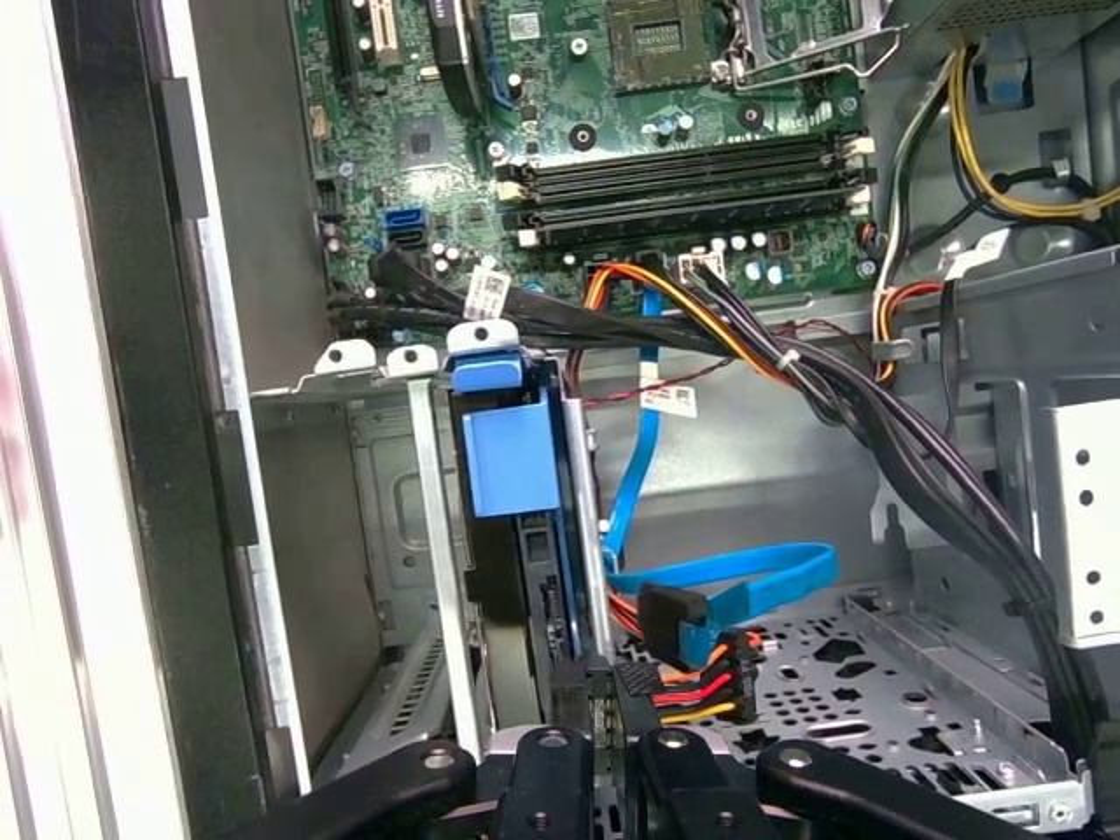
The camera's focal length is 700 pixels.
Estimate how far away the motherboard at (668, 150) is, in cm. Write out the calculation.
True span ~ 23.9 cm
Edges: (312, 150), (868, 150)
Span in pixels = 868 - 312 = 556 px
Depth = focal length * true span / span in pixels = 700 * 23.9 / 556 = 30.1 cm
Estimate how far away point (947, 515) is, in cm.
20.7
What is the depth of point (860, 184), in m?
0.29
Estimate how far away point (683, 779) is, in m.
0.10
